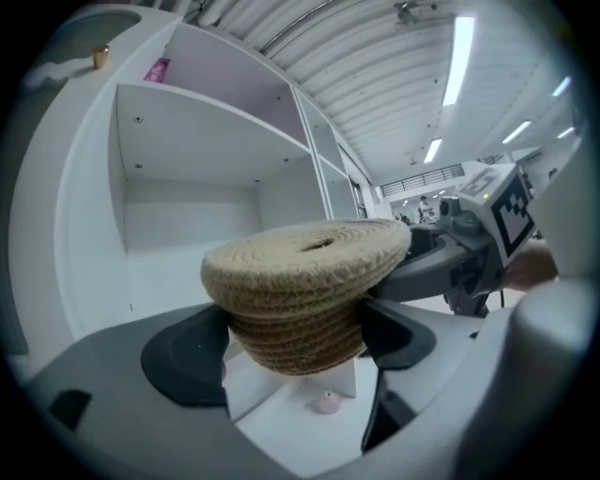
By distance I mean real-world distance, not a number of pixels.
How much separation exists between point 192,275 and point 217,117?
33.4 centimetres

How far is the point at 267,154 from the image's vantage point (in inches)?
11.67

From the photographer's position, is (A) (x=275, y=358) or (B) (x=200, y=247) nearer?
(A) (x=275, y=358)

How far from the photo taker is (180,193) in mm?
286

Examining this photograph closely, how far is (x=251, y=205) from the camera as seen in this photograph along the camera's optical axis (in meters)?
0.45

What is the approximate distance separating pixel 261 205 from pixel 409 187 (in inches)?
213.97

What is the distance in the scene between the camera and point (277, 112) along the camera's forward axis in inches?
14.98

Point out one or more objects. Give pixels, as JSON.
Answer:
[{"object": "holder", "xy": [300, 280]}]

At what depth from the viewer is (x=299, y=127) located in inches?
13.34

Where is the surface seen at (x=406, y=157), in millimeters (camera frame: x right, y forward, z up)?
(2978, 3022, 2208)

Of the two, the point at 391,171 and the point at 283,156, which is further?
the point at 391,171

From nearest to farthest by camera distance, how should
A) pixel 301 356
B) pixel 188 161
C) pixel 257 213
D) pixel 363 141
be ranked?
pixel 301 356, pixel 188 161, pixel 257 213, pixel 363 141

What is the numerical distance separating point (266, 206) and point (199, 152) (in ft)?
0.85

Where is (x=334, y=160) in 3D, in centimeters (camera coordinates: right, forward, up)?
(16.0, 57.8, 34.2)

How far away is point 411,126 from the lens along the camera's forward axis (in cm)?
177.7

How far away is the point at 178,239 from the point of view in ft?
0.91

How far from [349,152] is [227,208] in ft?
8.78

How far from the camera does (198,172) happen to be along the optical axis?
280 millimetres
